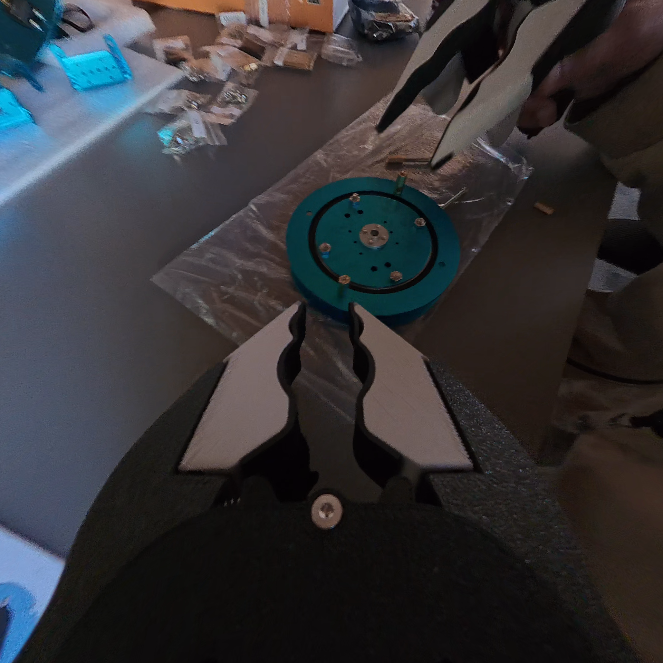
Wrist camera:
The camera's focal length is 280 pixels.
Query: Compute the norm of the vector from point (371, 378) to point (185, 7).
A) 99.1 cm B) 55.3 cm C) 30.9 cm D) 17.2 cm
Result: B
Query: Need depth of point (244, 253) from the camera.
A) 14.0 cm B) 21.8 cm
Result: B
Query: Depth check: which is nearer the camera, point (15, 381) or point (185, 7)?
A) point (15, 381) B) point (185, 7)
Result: A
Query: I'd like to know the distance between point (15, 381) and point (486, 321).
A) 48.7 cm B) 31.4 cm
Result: B
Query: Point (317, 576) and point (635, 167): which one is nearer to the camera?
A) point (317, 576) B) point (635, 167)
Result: A
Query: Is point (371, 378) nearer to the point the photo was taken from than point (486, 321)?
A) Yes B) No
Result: A
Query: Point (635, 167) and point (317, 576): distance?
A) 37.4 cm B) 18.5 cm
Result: A
